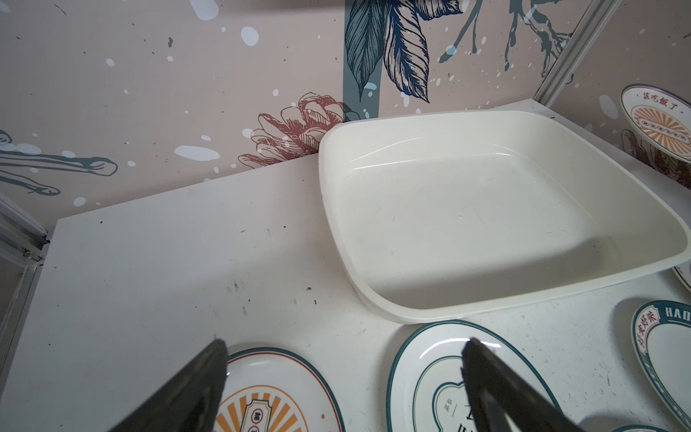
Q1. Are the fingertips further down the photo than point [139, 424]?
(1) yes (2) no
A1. (2)

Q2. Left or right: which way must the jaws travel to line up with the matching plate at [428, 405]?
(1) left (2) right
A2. (2)

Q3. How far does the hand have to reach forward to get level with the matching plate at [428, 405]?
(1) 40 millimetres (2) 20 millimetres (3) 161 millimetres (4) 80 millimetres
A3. (4)

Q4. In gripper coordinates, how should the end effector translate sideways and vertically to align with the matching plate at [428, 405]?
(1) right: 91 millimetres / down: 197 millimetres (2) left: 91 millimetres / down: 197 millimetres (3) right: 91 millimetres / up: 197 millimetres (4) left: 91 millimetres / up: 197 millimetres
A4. (1)

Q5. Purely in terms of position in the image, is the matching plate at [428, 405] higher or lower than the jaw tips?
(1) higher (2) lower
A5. (2)

